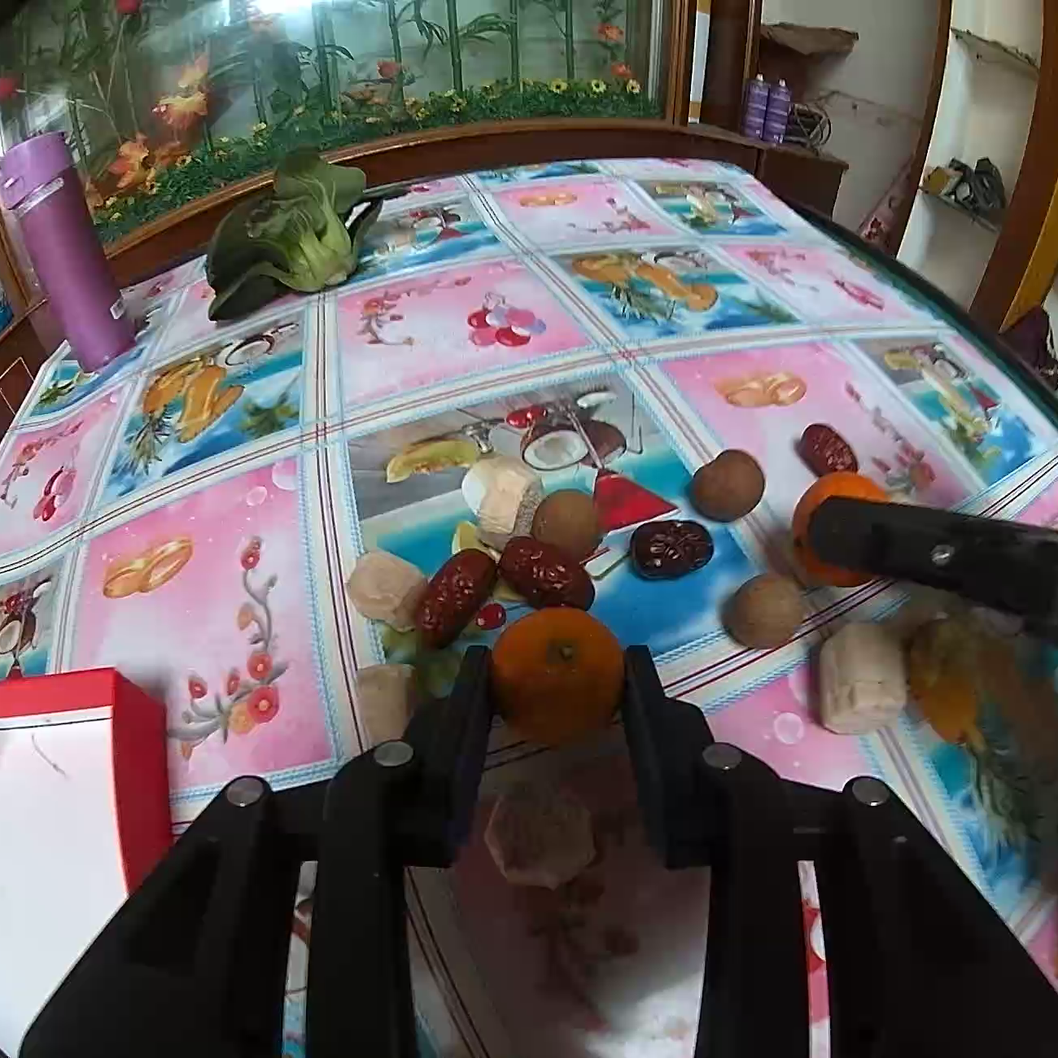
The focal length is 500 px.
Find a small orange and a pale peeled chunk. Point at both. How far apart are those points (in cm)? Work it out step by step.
Small orange: at (557, 662), depth ~ 10.4 cm
Pale peeled chunk: at (864, 666), depth ~ 11.3 cm
Gap across the image ~ 8.4 cm
Depth gap = 11.3 - 10.4 = 0.9 cm
Total distance = sqrt(gap across the image**2 + depth gap**2) = sqrt(8.4**2 + 0.9**2) = 8.4 cm
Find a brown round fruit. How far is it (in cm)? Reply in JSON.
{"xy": [728, 487], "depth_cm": 15.6}
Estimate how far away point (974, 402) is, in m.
0.232
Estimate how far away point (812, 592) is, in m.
0.153
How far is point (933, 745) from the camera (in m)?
0.117
